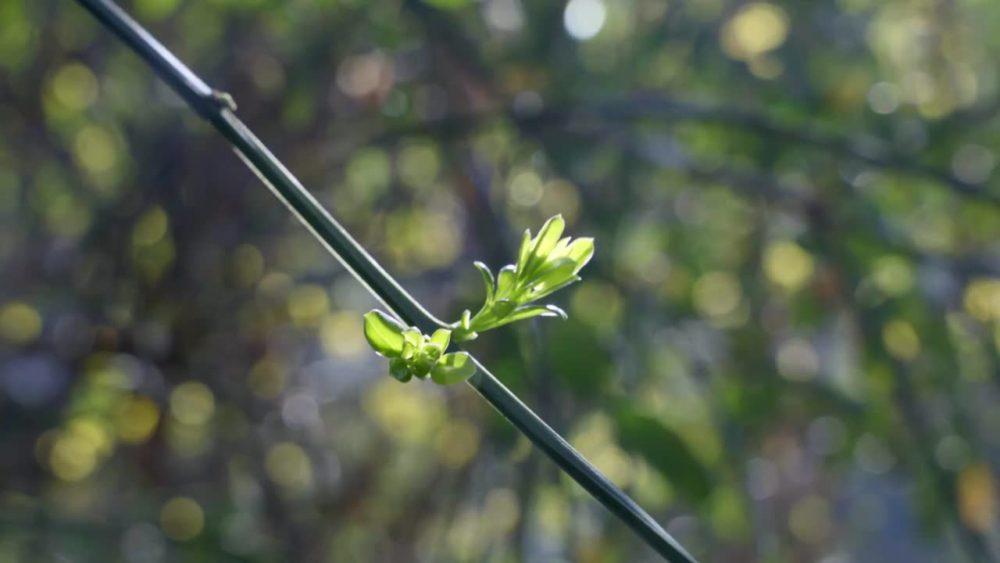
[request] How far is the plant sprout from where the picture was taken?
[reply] About 18.4 cm from the camera.
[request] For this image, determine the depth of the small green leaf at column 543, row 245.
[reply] Maybe 18.6 cm.
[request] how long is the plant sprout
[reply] About 2.7 cm, I think.
